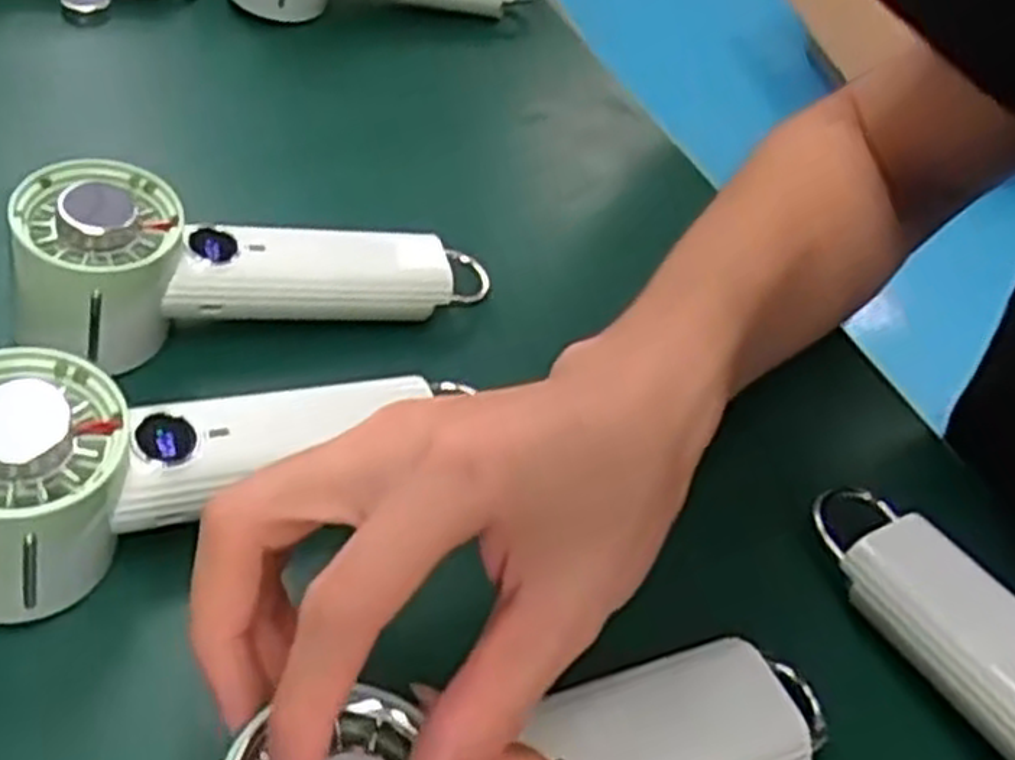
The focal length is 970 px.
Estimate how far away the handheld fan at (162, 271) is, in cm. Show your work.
Endpoints: (13, 189), (486, 298)
Real size ≈ 20.0 cm
Apparent size = √((486 − 13)² + (298 − 189)²) = 485 px
Depth = focal length × real size / apparent size = 970 × 20.0 / 485 = 40.0 cm
